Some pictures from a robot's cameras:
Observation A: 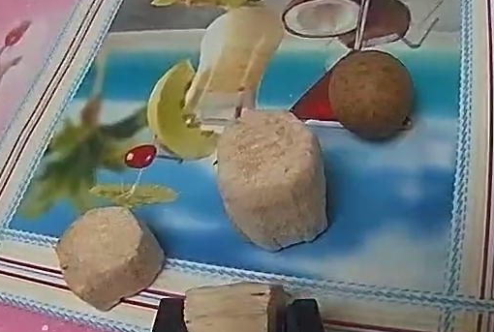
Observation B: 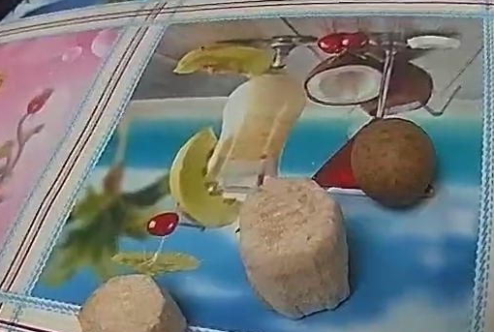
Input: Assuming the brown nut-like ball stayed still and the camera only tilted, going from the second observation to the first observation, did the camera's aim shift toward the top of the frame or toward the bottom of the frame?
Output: toward the bottom of the frame
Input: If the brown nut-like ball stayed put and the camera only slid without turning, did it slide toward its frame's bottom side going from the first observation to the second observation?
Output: no
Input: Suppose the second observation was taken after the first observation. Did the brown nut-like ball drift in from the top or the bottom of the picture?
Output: the top
